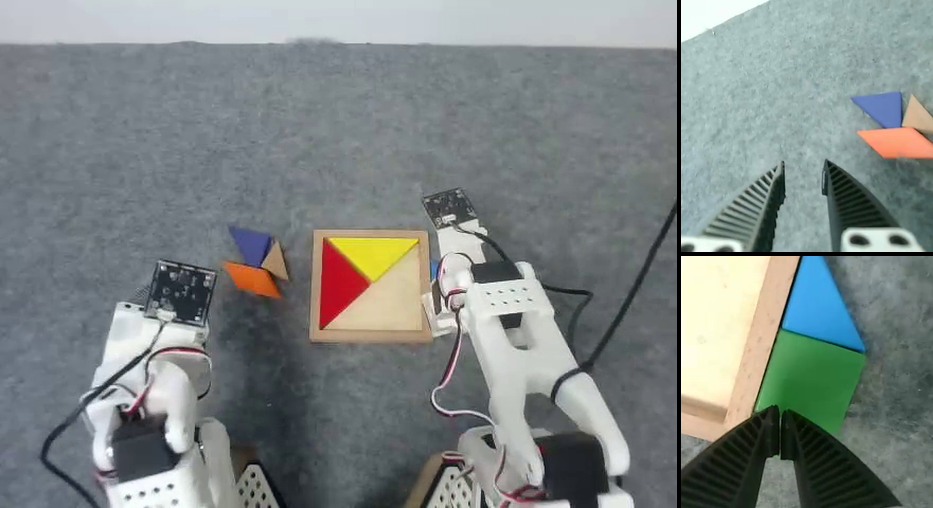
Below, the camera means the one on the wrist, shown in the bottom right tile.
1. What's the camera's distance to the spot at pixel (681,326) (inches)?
4.9in.
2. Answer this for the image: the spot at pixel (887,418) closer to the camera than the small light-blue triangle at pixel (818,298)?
No.
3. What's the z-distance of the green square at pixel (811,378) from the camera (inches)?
I'd say 4.9in.
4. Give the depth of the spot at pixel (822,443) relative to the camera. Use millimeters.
Approximately 105mm.
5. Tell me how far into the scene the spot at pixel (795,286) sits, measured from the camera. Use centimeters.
I'd estimate 11.3cm.
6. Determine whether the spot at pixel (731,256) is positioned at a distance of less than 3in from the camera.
No.
